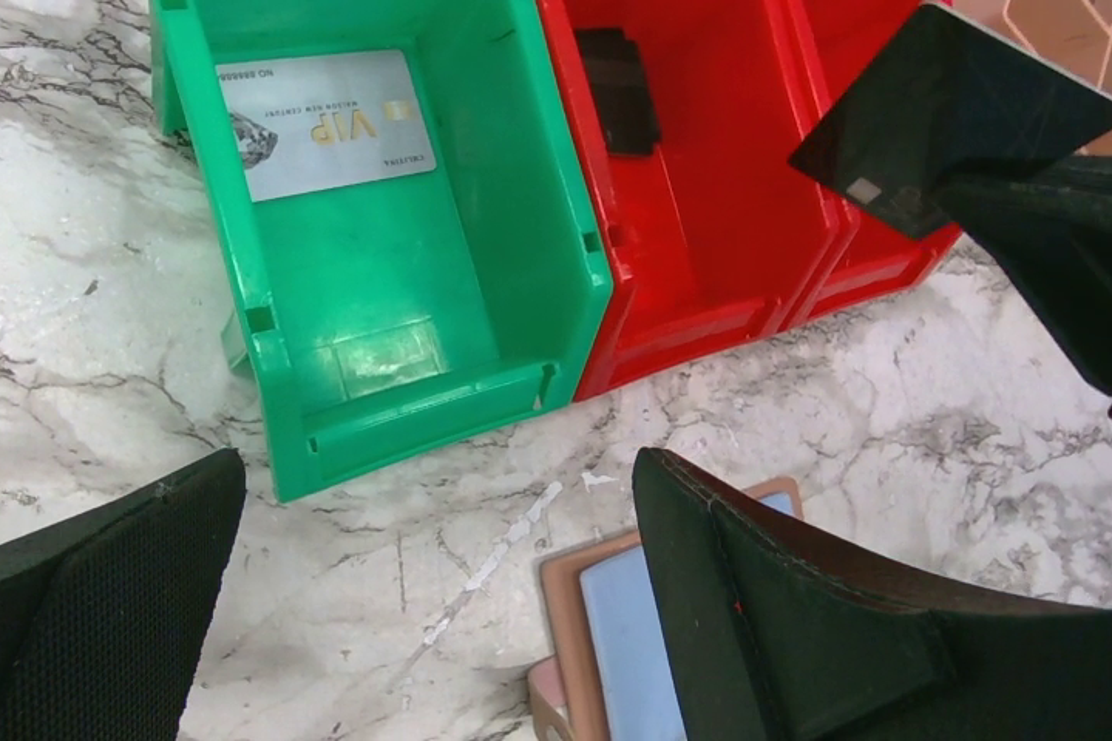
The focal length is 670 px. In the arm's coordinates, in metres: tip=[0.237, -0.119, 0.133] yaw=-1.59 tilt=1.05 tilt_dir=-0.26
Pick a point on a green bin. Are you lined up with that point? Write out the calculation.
Green bin: pixel (422, 281)
Where the gripper would land if it went straight down: (347, 461)
Gap right in the image ≈ 0.038 m
Gap up in the image ≈ 0.075 m
Image right, in the arm's axes = (cos(yaw), sin(yaw)) = (cos(-1.59), sin(-1.59)) = (-0.019, -1.000)
Image up, in the arm's axes = (-sin(yaw), cos(yaw)) = (1.000, -0.019)
Move = gap right × image right + gap up × image up = 0.038 × (-0.019, -1.000) + 0.075 × (1.000, -0.019) = (0.074, -0.039) m
Target = tip + move = (0.237, -0.119) + (0.074, -0.039) = (0.311, -0.158) m
Length of the move = √(0.074² + (-0.039)²) = 0.084 m
Lined up (within 0.02 m)? 0.084 ≥ 0.02, so no
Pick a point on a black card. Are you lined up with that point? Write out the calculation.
Black card: pixel (958, 104)
Where the gripper would land if it went straight down: (347, 461)
Gap right in the image ≈ 0.130 m
Gap up in the image ≈ 0.094 m
Image right, in the arm's axes = (cos(yaw), sin(yaw)) = (cos(-1.59), sin(-1.59)) = (-0.019, -1.000)
Image up, in the arm's axes = (-sin(yaw), cos(yaw)) = (1.000, -0.019)
Move = gap right × image right + gap up × image up = 0.130 × (-0.019, -1.000) + 0.094 × (1.000, -0.019) = (0.092, -0.132) m
Target = tip + move = (0.237, -0.119) + (0.092, -0.132) = (0.329, -0.251) m
Length of the move = √(0.092² + (-0.132)²) = 0.161 m
Lined up (within 0.02 m)? 0.161 ≥ 0.02, so no
